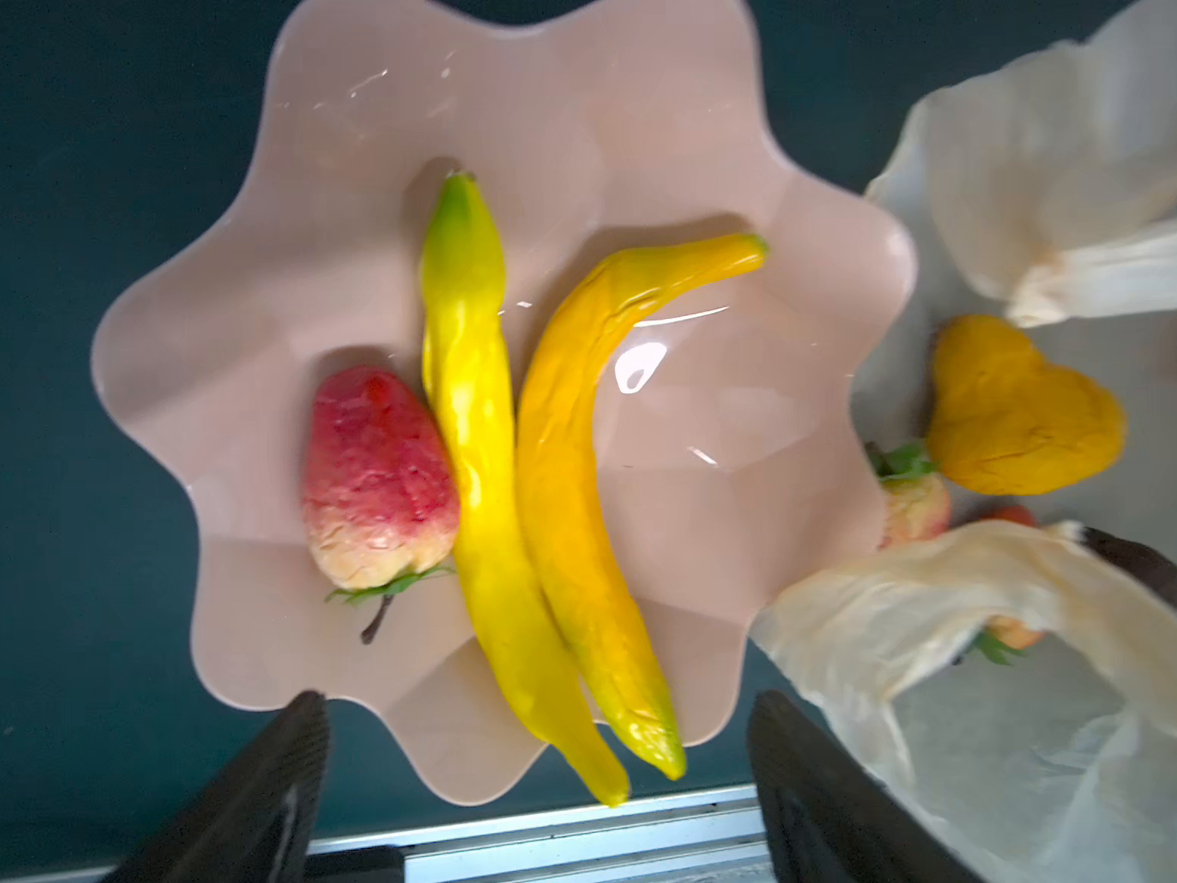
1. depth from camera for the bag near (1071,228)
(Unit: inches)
4.6 inches
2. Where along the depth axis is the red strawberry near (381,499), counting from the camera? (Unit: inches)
6.2 inches
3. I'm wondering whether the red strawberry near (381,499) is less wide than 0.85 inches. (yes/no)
no
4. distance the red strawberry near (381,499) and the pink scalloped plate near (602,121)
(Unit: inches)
5.1 inches
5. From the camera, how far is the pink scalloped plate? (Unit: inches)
6.2 inches
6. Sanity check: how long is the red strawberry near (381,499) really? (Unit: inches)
2.8 inches
